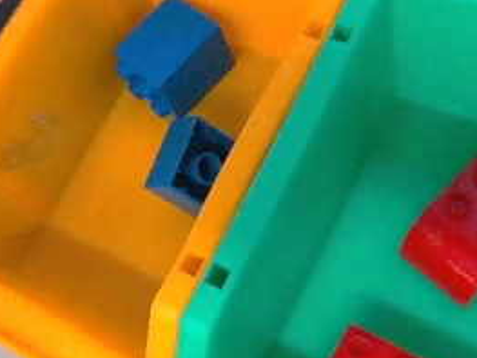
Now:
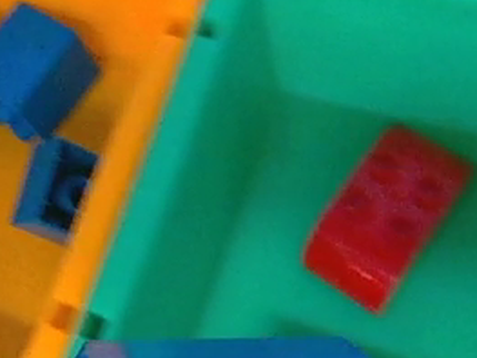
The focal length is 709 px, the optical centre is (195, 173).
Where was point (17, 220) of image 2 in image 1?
[149, 184]
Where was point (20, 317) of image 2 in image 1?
[143, 267]
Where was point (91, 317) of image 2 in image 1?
[218, 268]
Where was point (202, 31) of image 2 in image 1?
[335, 35]
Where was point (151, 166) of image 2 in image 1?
[279, 147]
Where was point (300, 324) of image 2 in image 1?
[391, 306]
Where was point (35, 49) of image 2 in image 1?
[180, 37]
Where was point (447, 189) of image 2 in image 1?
out of view
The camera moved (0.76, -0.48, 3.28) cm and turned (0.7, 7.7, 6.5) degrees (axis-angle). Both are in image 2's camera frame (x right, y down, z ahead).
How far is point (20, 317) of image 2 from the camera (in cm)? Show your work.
In image 1: (143, 267)
Lens distortion: small
Corrected for the turn = (143, 267) rotated by (-0.7, -7.7, -6.5) degrees = (58, 288)
Shift in x = 58 - 20 = 38 px
Pixels from centre = 58 - 195 = -137 px
Depth = (focal length * move right - pixels from centre * move ahead) / shift = (709 * 0.76 - (-137) * 3.28) / 38 = (538.84 - (-449.36)) / 38 = 988.2 / 38 = 26.0 cm
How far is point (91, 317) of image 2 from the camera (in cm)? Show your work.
In image 1: (218, 268)
Lens distortion: small
Corrected for the turn = (218, 268) rotated by (-0.7, -7.7, -6.5) degrees = (134, 279)
Shift in x = 134 - 91 = 43 px
Pixels from centre = 134 - 195 = -61 px
Depth = (focal length * move right - pixels from centre * move ahead) / shift = (709 * 0.76 - (-61) * 3.28) / 43 = (538.84 - (-200.08)) / 43 = 738.92 / 43 = 17.2 cm
